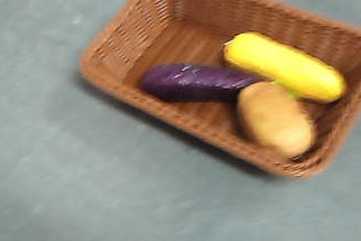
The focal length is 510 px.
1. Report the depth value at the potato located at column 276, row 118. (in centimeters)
Depth: 51.2 cm.
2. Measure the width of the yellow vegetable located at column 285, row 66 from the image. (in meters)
It's about 0.045 m across.
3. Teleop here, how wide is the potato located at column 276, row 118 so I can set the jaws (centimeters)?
About 9.4 cm.
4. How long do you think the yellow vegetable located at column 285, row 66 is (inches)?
Roughly 5.4 in at its longest.
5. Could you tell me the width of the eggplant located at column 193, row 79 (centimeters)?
roughly 4.0 cm
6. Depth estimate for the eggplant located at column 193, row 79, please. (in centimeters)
Its depth is about 55.8 cm.
